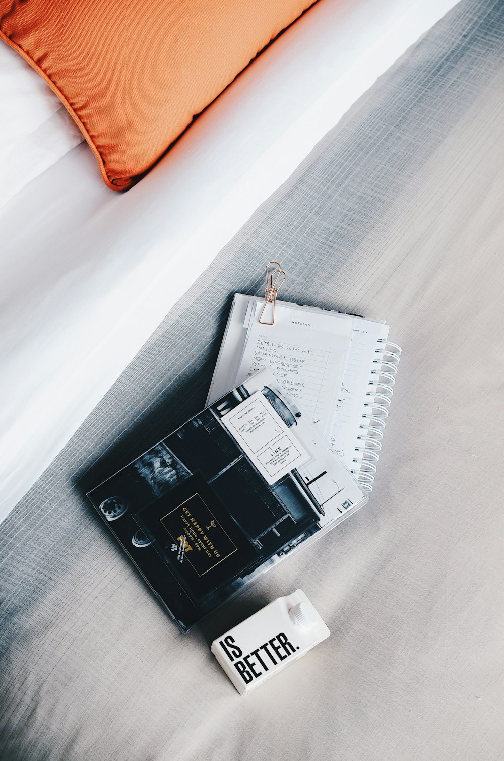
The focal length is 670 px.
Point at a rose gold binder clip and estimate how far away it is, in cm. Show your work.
Pixel: (272, 289)
Opposite edges: (265, 324), (276, 262)
Apparent span = sqrt((276 - 265)^2 + (324 - 262)^2) = 63 px
True span: about 6.9 cm
Depth = focal length * true span / apparent span = 670 * 6.9 / 63 = 73.4 cm
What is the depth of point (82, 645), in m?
0.633
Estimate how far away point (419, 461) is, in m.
0.674
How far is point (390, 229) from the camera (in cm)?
73.9
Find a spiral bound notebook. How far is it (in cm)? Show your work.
Pixel: (317, 371)
Opposite edges: (231, 310), (384, 419)
Apparent span = sqrt((384 - 231)^2 + (419 - 310)^2) = 188 px
True span: about 20.2 cm
Depth = focal length * true span / apparent span = 670 * 20.2 / 188 = 72.0 cm
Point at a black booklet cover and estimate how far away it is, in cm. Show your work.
Pixel: (225, 498)
Opposite edges: (134, 562), (319, 434)
Apparent span = sqrt((319 - 134)^2 + (562 - 434)^2) = 225 px
True span: about 22.5 cm
Depth = focal length * true span / apparent span = 670 * 22.5 / 225 = 67.0 cm
